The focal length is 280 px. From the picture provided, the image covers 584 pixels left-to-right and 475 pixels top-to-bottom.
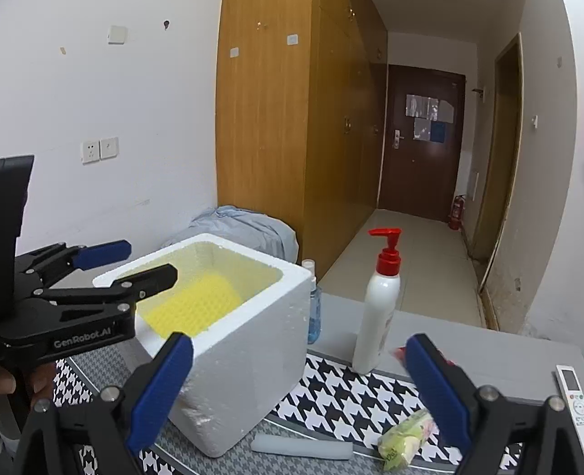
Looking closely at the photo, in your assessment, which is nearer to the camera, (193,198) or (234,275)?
(234,275)

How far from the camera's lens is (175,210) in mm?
1400

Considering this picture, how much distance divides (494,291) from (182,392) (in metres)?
2.006

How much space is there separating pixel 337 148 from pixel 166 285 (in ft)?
5.788

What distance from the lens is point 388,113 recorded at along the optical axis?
3277 mm

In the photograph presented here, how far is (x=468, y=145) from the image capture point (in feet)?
9.588

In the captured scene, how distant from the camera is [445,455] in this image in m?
0.203

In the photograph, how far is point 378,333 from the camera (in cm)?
30.8

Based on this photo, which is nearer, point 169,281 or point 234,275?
point 169,281

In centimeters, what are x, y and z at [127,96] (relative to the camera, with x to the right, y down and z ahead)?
(-72.4, -63.5, 95.2)

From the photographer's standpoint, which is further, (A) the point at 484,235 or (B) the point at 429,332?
(A) the point at 484,235

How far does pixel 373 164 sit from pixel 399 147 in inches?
26.81

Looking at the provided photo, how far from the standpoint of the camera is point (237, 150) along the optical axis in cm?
152.2

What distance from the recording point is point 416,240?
2.780m

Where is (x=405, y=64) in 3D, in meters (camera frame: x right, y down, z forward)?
(1.467, -2.314, 2.931)

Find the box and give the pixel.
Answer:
(243,356)

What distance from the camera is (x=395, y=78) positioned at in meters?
3.065

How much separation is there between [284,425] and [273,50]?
5.017 ft
